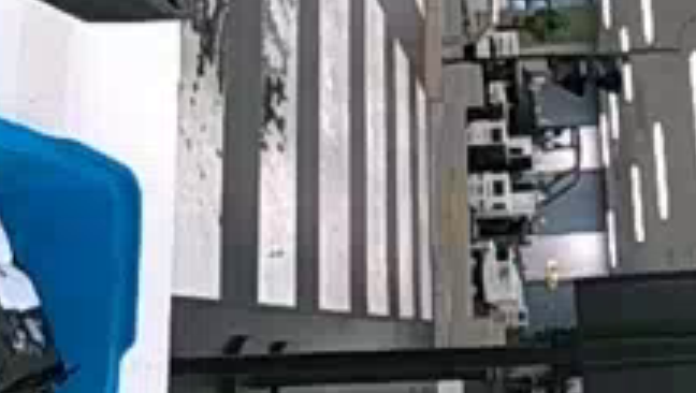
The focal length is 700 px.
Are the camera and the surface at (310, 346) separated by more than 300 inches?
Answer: No
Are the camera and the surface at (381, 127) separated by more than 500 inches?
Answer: No
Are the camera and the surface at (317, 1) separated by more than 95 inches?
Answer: Yes
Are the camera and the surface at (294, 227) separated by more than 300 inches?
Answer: No
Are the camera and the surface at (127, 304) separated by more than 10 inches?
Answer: Yes
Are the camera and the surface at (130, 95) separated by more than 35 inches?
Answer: No
